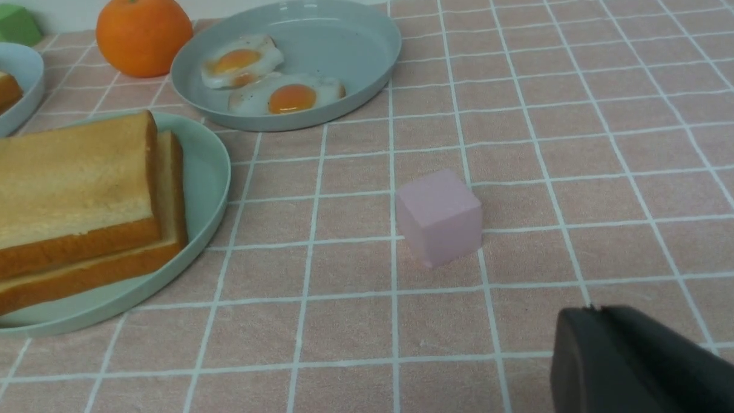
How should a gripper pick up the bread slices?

Gently, without squashing them

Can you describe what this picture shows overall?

Several plates of food and a few loose items sit on a surface covered with a pinkish-brown cloth with a pale grid pattern. There are slices of bread and fried eggs on plates, with an orange fruit behind them and a small pink cube out in the open. A dark part, probably of the gripper, shows at the lower right.

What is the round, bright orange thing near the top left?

An orange

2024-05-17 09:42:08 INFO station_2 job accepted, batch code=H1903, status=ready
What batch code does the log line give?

H1903

So how far away from us is the pink cube at (x=439, y=214) in this picture, in cm? Just the number.

27.5

